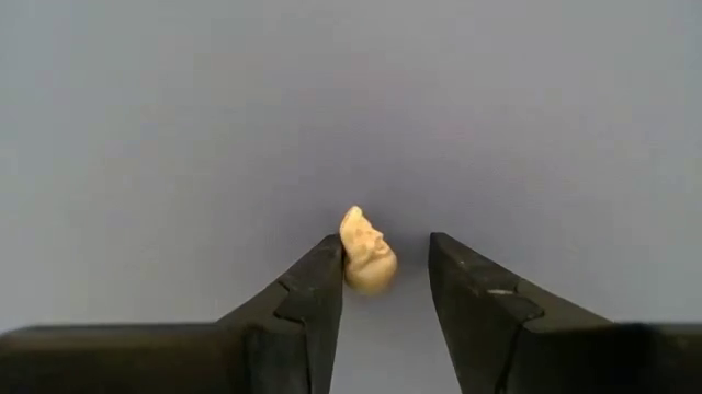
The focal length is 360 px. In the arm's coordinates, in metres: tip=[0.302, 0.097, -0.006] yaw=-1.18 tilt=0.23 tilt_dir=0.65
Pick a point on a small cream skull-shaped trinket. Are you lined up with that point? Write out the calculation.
Small cream skull-shaped trinket: at (368, 252)
Where the gripper would land: (384, 255)
Gap right in the image ≈ -0.005 m
Gap up in the image ≈ 0.003 m
Image right, in the arm's axes = (cos(yaw), sin(yaw)) = (cos(-1.18), sin(-1.18)) = (0.381, -0.925)
Image up, in the arm's axes = (-sin(yaw), cos(yaw)) = (0.925, 0.381)
Move = gap right * image right + gap up * image up = -0.005 * (0.381, -0.925) + 0.003 * (0.925, 0.381) = (0.001, 0.006) m
Target = tip + move = (0.302, 0.097) + (0.001, 0.006) = (0.303, 0.103) m
Distance to move = sqrt(0.001^2 + 0.006^2) = 0.006 m
Lined up (within 0.02 m)? 0.006 < 0.02, so yes
